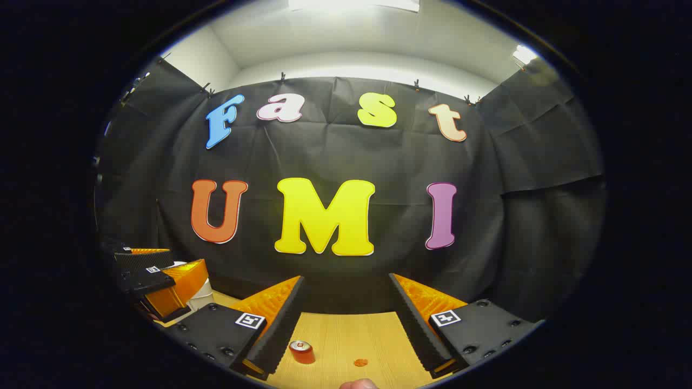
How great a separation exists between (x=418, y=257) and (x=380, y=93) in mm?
965

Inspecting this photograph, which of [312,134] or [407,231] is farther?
[312,134]

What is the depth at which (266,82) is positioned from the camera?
75.2cm

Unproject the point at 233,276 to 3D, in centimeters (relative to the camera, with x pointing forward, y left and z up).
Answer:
(54.7, 47.7, -37.0)

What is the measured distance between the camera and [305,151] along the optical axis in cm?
67.4

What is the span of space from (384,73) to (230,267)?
5.087 feet

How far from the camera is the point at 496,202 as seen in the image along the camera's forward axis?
2.153ft

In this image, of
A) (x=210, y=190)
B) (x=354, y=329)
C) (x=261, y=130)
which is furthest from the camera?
(x=261, y=130)

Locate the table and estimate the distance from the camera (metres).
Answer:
(351, 329), 0.499 metres

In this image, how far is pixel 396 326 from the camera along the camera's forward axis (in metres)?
0.507

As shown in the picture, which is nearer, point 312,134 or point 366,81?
point 312,134

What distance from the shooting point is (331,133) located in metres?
0.710

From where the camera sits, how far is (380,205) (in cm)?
64.0

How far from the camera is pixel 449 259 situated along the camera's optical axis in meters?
0.622

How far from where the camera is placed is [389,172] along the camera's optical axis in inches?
26.58

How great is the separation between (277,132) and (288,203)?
1.232ft

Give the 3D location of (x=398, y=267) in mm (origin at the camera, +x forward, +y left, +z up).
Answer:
(608, -199, -299)

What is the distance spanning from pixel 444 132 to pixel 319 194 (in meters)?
0.734
